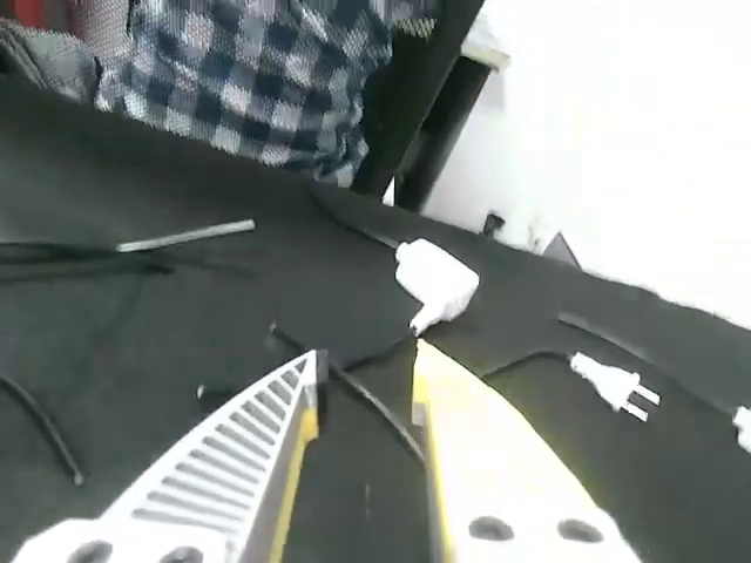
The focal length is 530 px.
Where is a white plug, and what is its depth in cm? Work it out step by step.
Location: (428, 272)
Endpoints: (426, 241), (449, 319)
Size in pixels = sqrt((449 - 426)^2 + (319 - 241)^2) = 81 px
Actual size: about 5.4 cm
Depth = focal length * actual size / size in pixels = 530 * 5.4 / 81 = 35.3 cm
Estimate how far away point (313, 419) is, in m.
0.119
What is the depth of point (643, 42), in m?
1.262
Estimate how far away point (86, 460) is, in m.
0.190
